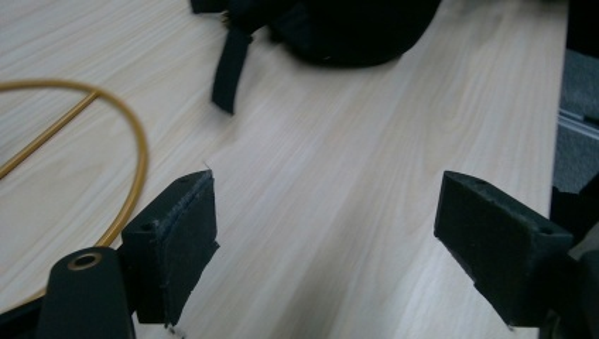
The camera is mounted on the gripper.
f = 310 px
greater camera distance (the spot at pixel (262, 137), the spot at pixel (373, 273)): The spot at pixel (262, 137).
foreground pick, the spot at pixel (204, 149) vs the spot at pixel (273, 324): The spot at pixel (273, 324).
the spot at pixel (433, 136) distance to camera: 8.1 in.
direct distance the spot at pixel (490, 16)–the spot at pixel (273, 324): 13.2 in.
